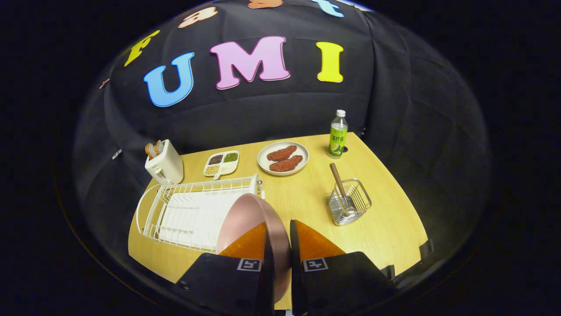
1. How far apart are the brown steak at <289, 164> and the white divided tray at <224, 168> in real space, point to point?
Around 10.2 inches.
